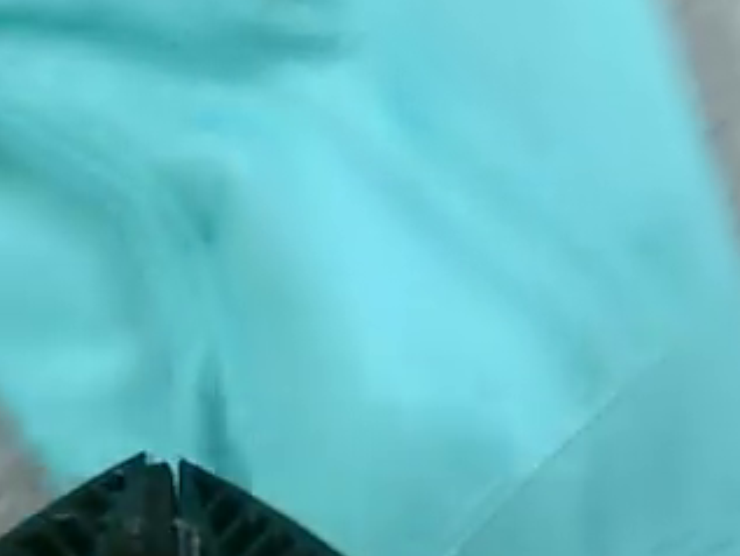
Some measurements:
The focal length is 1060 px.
Depth reading at the spot at 619,99 in cm?
Close to 17.2cm.
What distance is the spot at 171,241 from the camera at in cm?
Maybe 16.6cm.
What distance is the spot at 262,374 from the camera at in cm?
It's roughly 16.9cm from the lens.
Checking: how far is the spot at 365,253 from my camera right now in cm?
16.7cm.
Find the depth of the spot at 402,24. Use cm.
16.5cm.
Tell me the distance from the viewpoint to the spot at 206,225. Use cm.
The depth is 16.5cm.
